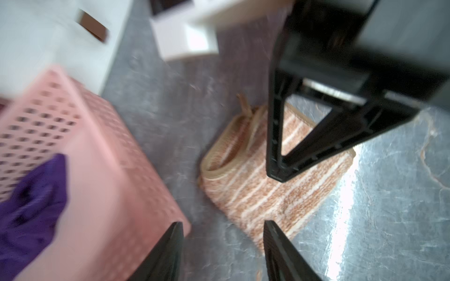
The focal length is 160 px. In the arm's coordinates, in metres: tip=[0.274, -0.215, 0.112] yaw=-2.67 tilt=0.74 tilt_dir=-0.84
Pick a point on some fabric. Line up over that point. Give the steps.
Fabric: pixel (253, 199)
Going straight down, the gripper lands at: (240, 206)
Error right in the picture ≈ 0.014 m
Error up in the picture ≈ 0.007 m
Picture right, in the arm's axes = (cos(yaw), sin(yaw)) = (cos(-2.67), sin(-2.67)) = (-0.891, -0.454)
Picture up, in the arm's axes = (-sin(yaw), cos(yaw)) = (0.454, -0.891)
Move = error right × picture right + error up × picture up = 0.014 × (-0.891, -0.454) + 0.007 × (0.454, -0.891) = (-0.009, -0.013) m
Goal = tip + move = (0.274, -0.215) + (-0.009, -0.013) = (0.265, -0.228) m
Distance to move = √((-0.009)² + (-0.013)²) = 0.016 m
Lined up to begin with (within 0.02 m)? 0.016 < 0.02, so yes
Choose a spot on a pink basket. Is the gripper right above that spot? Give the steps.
Pink basket: pixel (121, 211)
Going straight down, the gripper lands at: (240, 206)
Error right in the picture ≈ -0.172 m
Error up in the picture ≈ -0.013 m
Picture right, in the arm's axes = (cos(yaw), sin(yaw)) = (cos(-2.67), sin(-2.67)) = (-0.891, -0.454)
Picture up, in the arm's axes = (-sin(yaw), cos(yaw)) = (0.454, -0.891)
Move = error right × picture right + error up × picture up = -0.172 × (-0.891, -0.454) + (-0.013) × (0.454, -0.891) = (0.147, 0.090) m
Goal = tip + move = (0.274, -0.215) + (0.147, 0.090) = (0.421, -0.125) m
Distance to move = √(0.147² + 0.090²) = 0.172 m
Lined up (within 0.02 m)? 0.172 ≥ 0.02, so no
